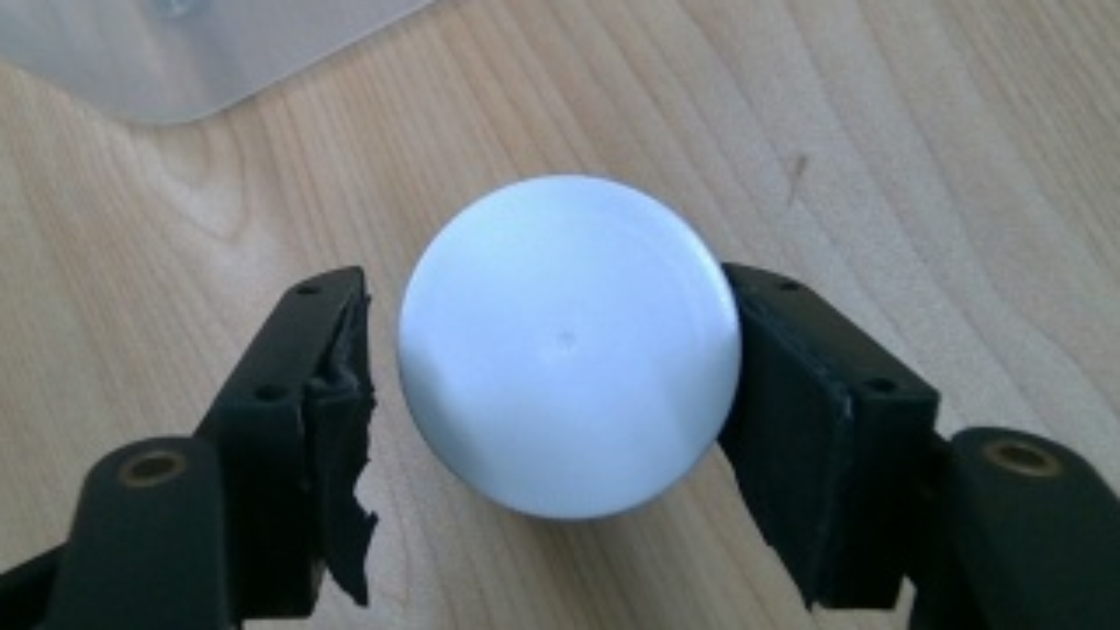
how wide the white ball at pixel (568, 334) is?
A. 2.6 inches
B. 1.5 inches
B.
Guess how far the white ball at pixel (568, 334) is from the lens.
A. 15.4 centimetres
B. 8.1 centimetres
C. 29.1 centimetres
B.
